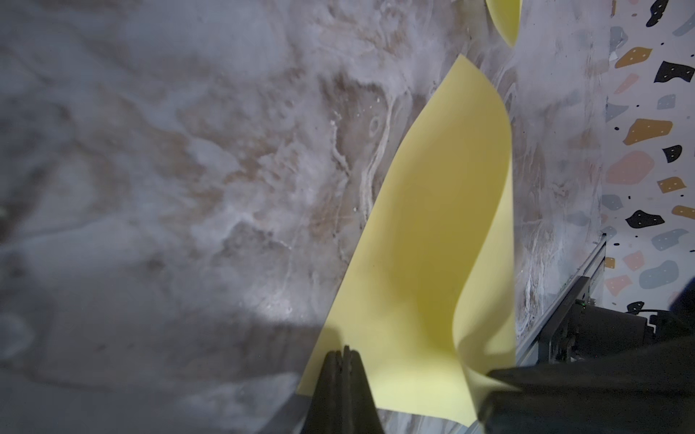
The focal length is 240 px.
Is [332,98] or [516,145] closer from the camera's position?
[332,98]

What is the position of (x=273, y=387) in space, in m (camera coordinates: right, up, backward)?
(-0.023, -0.051, -0.082)

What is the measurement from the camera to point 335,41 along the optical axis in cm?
8.8

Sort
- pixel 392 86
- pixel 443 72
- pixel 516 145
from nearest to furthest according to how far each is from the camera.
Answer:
pixel 392 86
pixel 443 72
pixel 516 145

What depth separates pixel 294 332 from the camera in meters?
0.085

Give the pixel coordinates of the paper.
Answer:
[425, 233]

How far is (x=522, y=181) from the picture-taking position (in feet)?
0.680

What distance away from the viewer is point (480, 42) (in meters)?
0.151

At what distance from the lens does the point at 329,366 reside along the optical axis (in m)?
0.083

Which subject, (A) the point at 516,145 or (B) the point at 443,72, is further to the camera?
(A) the point at 516,145

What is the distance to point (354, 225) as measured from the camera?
99 mm

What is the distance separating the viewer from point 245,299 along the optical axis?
7.5 cm

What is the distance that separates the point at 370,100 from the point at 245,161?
0.189ft

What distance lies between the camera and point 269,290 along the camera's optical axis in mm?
79

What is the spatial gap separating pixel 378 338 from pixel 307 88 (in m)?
0.098

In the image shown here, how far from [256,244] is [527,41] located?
0.256 m

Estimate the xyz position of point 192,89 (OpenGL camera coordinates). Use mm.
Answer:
(-39, 33, -64)
